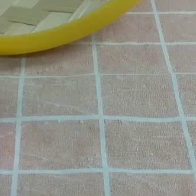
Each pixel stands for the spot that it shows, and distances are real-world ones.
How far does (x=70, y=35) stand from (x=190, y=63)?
0.08m

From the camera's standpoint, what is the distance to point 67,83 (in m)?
0.35

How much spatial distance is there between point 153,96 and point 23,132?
0.282 ft

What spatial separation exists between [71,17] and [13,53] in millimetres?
50

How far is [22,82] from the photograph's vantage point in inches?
13.58

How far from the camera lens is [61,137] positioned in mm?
309

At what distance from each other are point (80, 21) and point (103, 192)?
0.417ft

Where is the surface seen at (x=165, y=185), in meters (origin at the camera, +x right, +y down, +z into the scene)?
(0.035, 0.046, 0.286)

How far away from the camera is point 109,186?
11.13 inches

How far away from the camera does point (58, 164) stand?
0.960ft

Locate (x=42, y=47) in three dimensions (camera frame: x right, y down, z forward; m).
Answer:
(-0.037, -0.034, 0.358)

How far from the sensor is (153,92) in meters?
0.34

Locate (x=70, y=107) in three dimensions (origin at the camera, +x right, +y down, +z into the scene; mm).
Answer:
(-17, 6, 329)

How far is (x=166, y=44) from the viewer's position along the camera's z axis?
38.5 cm

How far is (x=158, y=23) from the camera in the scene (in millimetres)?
406

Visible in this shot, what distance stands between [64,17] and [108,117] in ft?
0.30

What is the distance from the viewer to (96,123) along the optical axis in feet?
1.05
